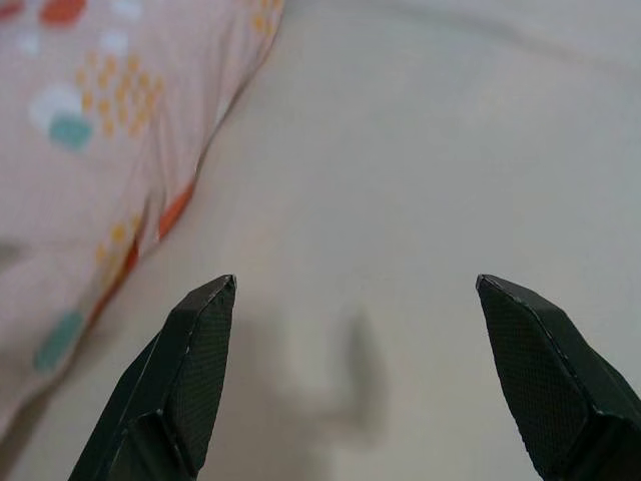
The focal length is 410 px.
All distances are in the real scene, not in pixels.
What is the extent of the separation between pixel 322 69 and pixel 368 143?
0.102 metres

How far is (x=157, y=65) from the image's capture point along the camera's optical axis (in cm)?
27.5

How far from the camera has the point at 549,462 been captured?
7.5 cm

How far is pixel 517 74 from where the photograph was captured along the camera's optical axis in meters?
0.345

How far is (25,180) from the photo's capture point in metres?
0.210

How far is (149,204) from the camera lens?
266mm

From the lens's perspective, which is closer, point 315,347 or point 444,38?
point 315,347

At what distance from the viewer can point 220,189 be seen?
0.300m

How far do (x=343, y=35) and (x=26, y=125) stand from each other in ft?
0.934

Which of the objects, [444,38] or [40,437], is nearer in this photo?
[40,437]

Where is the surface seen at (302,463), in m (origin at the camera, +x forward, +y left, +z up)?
(0.202, 0.009, -0.114)

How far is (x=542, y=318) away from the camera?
81 millimetres

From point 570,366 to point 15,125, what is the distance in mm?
264

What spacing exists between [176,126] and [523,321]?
0.263m

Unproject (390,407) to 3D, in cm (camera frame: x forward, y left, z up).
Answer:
(21.0, -3.6, -8.9)

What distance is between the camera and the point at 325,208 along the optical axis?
281 millimetres

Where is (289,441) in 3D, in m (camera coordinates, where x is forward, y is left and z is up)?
(0.208, 0.016, -0.105)

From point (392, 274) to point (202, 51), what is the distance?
0.716 feet

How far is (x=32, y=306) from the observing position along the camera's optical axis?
0.676 feet

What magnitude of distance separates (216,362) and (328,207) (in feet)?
0.649

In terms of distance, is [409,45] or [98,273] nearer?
[98,273]
